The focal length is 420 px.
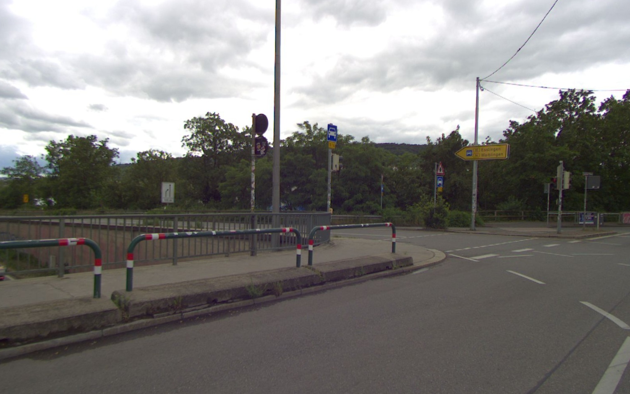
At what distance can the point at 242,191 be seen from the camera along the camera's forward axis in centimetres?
4048

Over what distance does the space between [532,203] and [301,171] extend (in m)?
20.1

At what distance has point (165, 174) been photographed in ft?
182

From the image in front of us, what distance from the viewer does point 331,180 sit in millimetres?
35818

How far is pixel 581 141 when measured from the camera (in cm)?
3907

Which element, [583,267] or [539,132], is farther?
[539,132]

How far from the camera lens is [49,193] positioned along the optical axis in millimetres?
69900

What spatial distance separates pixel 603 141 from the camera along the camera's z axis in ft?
132

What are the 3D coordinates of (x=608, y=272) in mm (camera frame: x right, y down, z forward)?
(6287, 1566, 9247)

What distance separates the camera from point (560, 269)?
31.1 feet

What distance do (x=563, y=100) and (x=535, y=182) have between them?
13.2 m

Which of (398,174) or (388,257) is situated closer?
(388,257)

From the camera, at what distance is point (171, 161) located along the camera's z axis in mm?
54463

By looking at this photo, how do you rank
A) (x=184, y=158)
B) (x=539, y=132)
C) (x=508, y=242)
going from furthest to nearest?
(x=184, y=158) > (x=539, y=132) > (x=508, y=242)

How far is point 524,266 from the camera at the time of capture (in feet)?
32.9

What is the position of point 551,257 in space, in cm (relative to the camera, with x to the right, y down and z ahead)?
(648, 159, 1177)

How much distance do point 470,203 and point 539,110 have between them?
46.0ft

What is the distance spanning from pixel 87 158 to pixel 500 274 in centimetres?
6511

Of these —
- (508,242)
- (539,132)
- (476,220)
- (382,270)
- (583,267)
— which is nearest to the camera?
(382,270)

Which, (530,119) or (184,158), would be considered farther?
(184,158)

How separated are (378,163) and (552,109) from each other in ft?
69.2

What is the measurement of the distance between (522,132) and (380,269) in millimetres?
33597

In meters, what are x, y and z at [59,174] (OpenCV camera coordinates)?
(-45.33, -3.89, 71.89)
